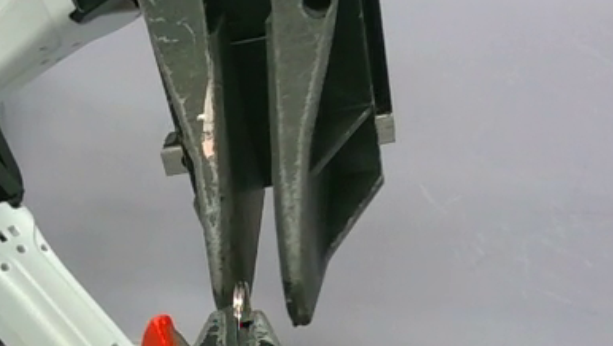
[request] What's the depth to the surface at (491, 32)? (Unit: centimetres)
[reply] It's roughly 63.9cm from the lens.
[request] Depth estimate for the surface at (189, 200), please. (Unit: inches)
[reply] Close to 27.2in.
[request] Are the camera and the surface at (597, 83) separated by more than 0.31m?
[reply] Yes
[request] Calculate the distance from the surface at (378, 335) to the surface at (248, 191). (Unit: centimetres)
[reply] Just about 58.8cm.
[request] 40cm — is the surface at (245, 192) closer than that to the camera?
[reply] Yes
